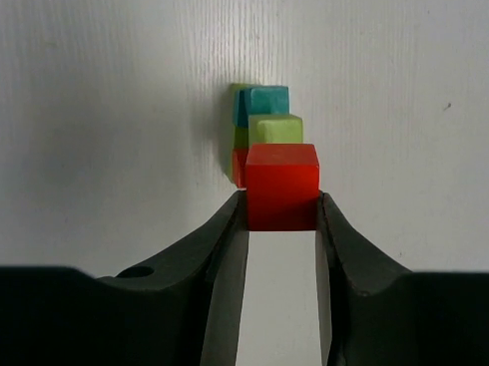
**Under the rule 'ignore the red cube at <281, 172> unless it is the farther of it and the lime-green bottom block at <267, 128> from the lens', is the red cube at <281, 172> ignored?**
yes

**Were both items moved onto the same ray from the camera without changing their distances, which would be the occluder, the lime-green bottom block at <267, 128> or the red cube at <281, 172>?**
the red cube

